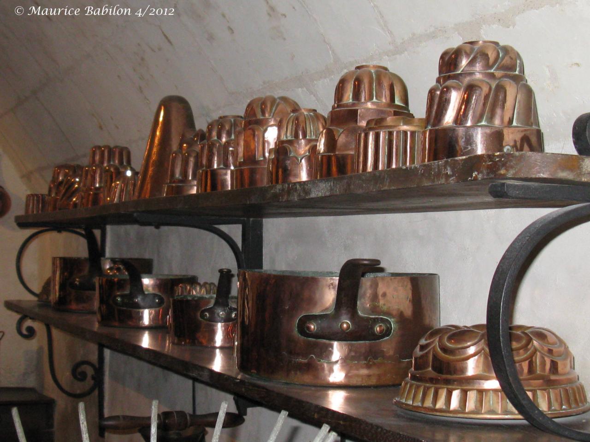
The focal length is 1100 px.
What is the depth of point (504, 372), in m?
1.296
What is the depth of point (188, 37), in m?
2.232
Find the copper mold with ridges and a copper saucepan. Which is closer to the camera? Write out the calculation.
Copper mold with ridges: pixel (480, 104), depth ≈ 138.8 cm
Copper saucepan: pixel (333, 323), depth ≈ 154.6 cm
Compare the depths: 138.8 < 154.6
Answer: copper mold with ridges
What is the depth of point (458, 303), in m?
1.730
